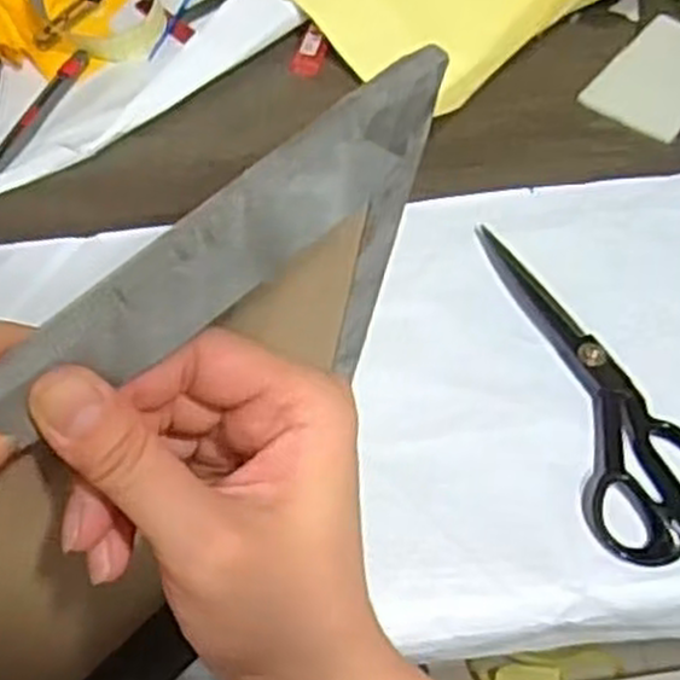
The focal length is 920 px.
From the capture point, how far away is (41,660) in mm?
375

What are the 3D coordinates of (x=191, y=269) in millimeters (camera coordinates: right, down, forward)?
(-38, -18, 233)

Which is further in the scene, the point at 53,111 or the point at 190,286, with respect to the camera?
the point at 53,111

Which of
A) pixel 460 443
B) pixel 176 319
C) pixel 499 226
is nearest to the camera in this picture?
pixel 176 319

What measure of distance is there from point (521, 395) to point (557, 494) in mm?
67

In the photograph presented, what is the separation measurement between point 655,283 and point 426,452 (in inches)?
7.47

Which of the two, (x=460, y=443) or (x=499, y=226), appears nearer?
(x=460, y=443)

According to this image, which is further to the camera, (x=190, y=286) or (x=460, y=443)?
(x=460, y=443)

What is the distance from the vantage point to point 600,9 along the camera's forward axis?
2.556ft

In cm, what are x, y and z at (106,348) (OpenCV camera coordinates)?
(-5.9, 0.2, 22.5)

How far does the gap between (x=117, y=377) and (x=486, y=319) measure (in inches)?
15.81

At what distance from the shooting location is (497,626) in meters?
0.51

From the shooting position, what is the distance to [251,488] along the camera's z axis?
0.24 meters

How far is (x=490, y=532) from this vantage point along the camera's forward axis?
53.2cm

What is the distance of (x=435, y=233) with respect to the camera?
25.01 inches

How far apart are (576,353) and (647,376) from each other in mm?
48

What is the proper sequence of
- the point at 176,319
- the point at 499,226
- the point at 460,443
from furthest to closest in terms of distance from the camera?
the point at 499,226
the point at 460,443
the point at 176,319

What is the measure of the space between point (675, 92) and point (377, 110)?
527mm

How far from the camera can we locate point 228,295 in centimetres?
23.4

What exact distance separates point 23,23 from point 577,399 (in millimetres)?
513

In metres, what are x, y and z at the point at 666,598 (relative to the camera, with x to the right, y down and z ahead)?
(0.171, 0.138, 0.509)

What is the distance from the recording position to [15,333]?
21.9cm

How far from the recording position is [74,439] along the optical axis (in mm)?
221
